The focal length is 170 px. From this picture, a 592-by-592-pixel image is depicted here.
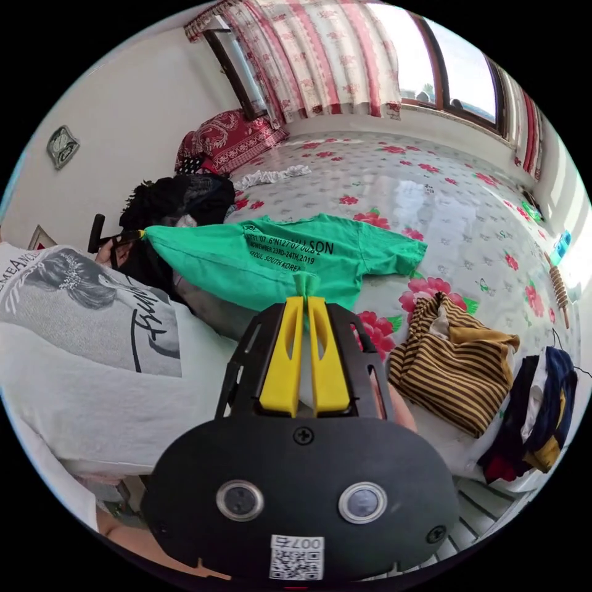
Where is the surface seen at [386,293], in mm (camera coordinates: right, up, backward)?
(237, 29, -427)

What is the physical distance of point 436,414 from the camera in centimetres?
26.0

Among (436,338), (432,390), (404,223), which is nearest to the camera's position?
(432,390)

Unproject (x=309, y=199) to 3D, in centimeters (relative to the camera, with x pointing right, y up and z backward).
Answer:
(5.4, 48.0, -71.4)

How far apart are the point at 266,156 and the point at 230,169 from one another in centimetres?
36.7

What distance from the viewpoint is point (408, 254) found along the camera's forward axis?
445mm

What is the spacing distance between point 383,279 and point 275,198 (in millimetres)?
685

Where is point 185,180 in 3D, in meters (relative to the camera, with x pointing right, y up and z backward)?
(-0.555, 0.612, -0.628)

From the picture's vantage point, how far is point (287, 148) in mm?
1290

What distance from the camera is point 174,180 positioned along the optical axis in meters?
0.588

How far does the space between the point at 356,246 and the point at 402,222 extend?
227 mm

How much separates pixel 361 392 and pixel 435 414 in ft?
1.315

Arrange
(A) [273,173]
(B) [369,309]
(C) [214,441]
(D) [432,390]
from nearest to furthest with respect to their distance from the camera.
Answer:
(C) [214,441]
(D) [432,390]
(B) [369,309]
(A) [273,173]

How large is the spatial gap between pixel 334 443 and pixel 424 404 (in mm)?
381

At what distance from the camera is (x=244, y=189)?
0.978m

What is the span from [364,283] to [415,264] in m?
0.172

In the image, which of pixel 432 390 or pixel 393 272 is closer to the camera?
pixel 432 390

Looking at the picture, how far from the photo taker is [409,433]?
41mm

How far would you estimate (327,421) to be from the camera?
0.048 meters

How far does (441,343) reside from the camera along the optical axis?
0.907 feet

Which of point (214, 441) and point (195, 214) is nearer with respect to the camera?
point (214, 441)

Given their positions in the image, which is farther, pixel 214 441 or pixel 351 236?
pixel 351 236

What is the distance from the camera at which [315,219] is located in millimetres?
624
